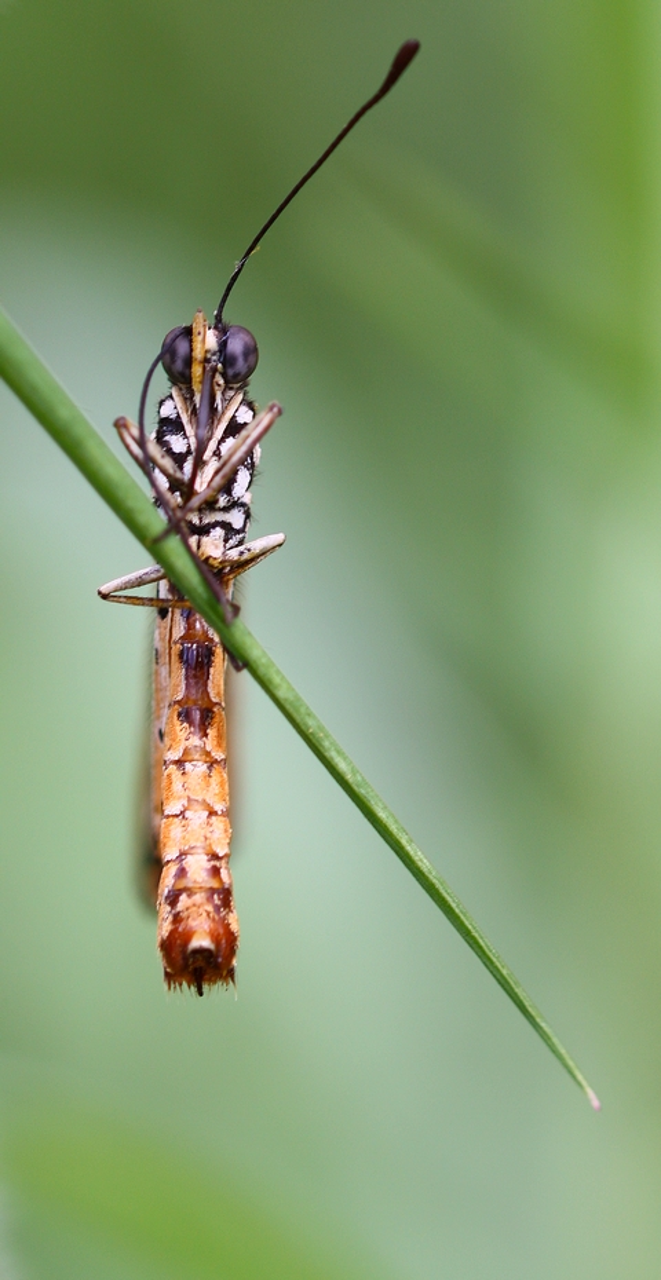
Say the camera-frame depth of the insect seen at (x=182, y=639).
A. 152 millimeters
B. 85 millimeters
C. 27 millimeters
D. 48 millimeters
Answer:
D
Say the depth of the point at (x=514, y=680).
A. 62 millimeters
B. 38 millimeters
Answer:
A
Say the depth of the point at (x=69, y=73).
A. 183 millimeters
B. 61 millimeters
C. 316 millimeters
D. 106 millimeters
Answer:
B
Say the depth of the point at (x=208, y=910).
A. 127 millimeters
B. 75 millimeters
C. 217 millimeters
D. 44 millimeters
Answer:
D
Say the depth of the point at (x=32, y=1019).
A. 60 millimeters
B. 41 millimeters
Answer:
A
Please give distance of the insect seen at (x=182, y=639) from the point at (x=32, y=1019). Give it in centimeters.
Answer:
1.9 centimeters
